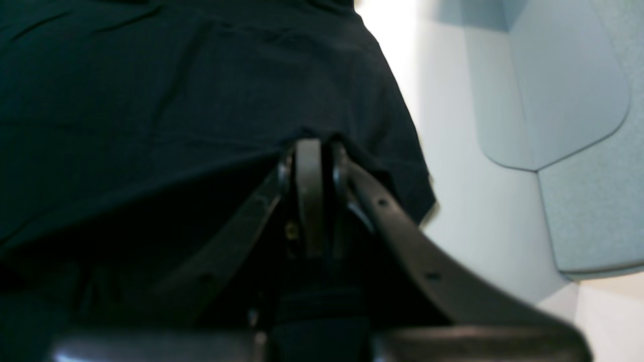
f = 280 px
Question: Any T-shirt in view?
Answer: Yep.

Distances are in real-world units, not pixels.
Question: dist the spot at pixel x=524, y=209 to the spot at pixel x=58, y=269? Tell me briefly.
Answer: Approximately 38.8cm.

